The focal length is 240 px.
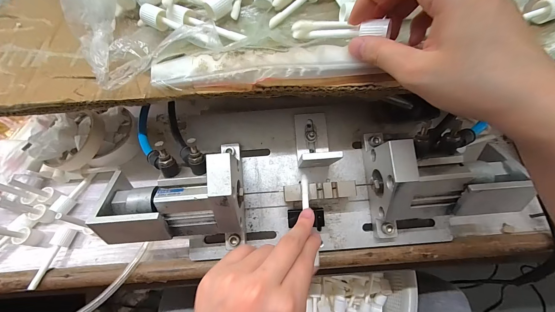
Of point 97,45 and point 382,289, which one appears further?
point 382,289

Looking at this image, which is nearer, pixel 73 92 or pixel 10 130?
pixel 73 92

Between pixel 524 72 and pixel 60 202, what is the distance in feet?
1.424

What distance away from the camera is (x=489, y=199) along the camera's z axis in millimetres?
209

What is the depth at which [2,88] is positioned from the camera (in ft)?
0.718

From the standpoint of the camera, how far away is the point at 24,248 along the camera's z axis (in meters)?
0.288

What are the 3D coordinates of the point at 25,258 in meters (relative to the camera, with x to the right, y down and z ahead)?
(-0.295, 0.120, 0.284)

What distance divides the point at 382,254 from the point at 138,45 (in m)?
0.311

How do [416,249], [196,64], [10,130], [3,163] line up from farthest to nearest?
[10,130] → [3,163] → [416,249] → [196,64]

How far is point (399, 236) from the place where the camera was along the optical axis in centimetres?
25.9

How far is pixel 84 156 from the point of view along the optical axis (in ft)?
0.980

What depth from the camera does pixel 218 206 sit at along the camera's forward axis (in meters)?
0.208

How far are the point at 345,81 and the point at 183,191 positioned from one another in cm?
16.6

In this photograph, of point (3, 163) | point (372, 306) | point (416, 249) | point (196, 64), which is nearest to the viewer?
point (196, 64)

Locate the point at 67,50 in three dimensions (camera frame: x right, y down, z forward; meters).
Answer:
(-0.210, -0.105, 0.243)

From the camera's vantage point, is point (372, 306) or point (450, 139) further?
point (372, 306)

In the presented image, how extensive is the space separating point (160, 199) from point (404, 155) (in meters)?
0.207

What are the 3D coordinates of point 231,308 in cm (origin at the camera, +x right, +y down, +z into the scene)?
(-2.8, 9.1, 14.5)

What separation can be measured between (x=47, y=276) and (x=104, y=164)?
0.438 feet

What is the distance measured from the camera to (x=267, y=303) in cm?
13.9

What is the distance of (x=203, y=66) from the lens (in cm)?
20.0

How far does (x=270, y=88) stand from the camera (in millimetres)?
200

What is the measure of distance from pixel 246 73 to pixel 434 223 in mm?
247
